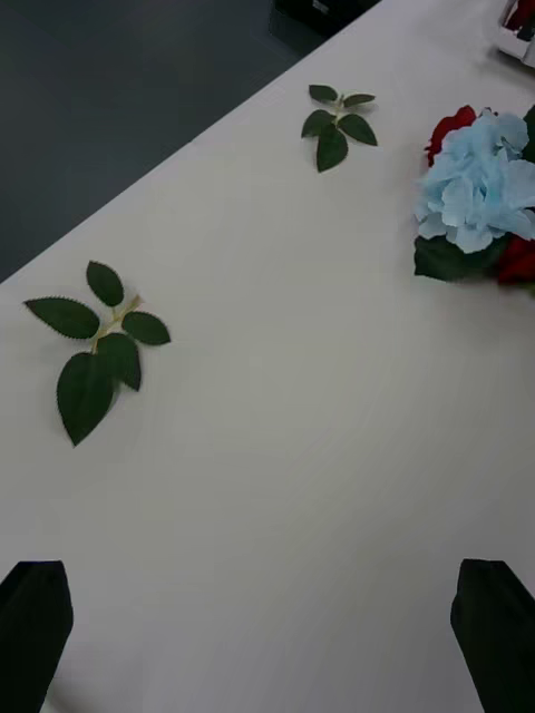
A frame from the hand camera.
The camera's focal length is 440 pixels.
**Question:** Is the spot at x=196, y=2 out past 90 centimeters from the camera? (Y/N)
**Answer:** Y

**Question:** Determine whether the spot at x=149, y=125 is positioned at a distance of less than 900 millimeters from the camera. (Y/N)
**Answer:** N

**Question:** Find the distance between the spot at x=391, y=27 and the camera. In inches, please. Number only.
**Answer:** 26.6

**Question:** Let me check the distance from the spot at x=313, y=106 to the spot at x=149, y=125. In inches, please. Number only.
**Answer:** 53.0

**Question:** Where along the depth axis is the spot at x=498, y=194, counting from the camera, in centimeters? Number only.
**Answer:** 39.4

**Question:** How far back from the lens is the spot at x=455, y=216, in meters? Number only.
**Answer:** 0.419

